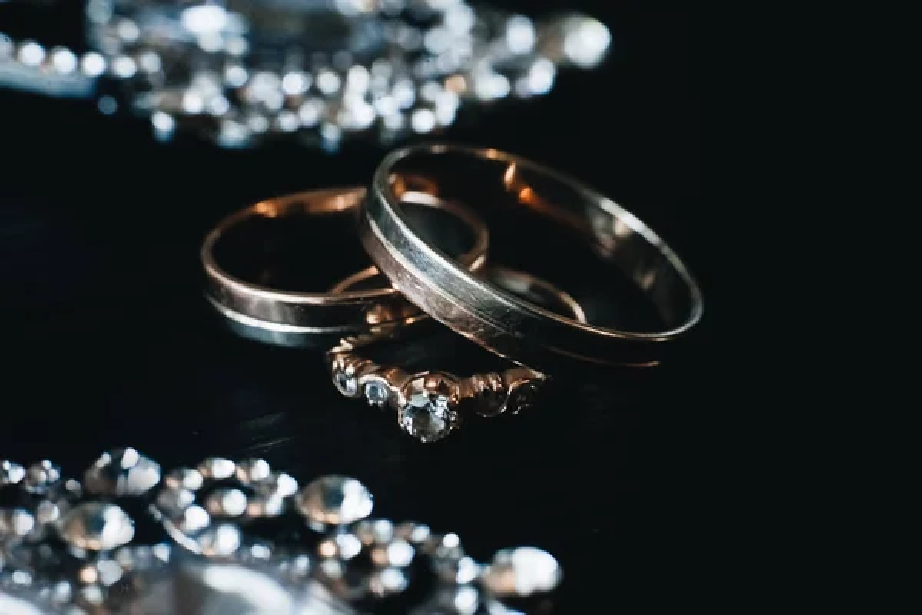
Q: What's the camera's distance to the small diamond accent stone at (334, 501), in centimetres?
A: 9.4 centimetres.
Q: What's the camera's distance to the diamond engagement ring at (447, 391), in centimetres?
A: 9.8 centimetres.
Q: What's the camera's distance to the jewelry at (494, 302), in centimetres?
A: 9.8 centimetres.
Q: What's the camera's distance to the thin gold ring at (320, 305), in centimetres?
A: 10.6 centimetres.
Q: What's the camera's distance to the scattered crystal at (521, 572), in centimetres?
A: 9.0 centimetres.
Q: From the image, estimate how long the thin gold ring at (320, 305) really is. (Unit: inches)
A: 0.7 inches.
